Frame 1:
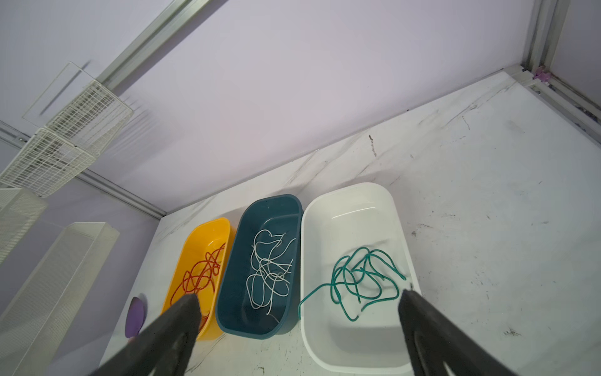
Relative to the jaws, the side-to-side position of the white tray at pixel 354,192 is 11.0 cm right.
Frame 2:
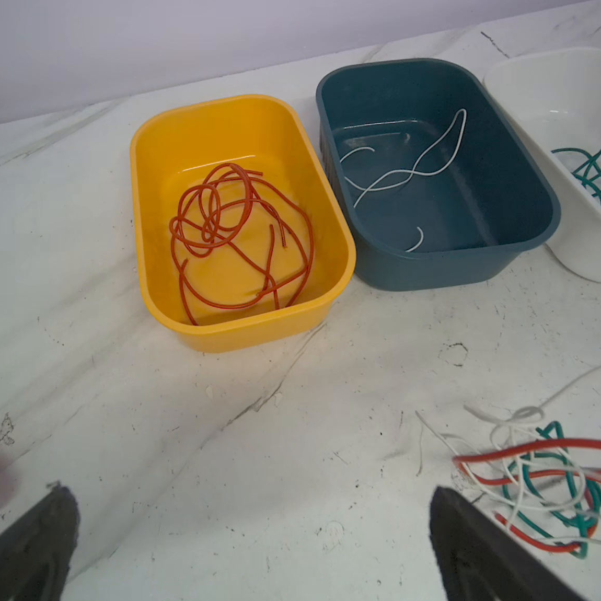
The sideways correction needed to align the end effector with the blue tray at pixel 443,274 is 15.3 cm right.
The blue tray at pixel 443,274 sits 28.4 cm from the camera.
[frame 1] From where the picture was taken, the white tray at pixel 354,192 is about 38.7 cm away.
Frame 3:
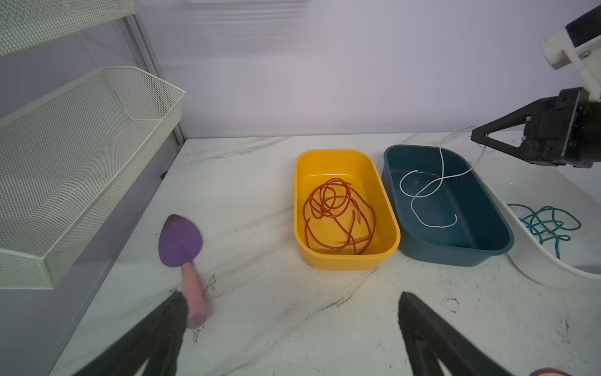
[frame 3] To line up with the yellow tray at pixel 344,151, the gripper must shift right.
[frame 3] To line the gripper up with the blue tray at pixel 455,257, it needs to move 24.6 cm right.
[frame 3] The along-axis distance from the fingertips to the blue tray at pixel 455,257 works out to 17.6 cm.
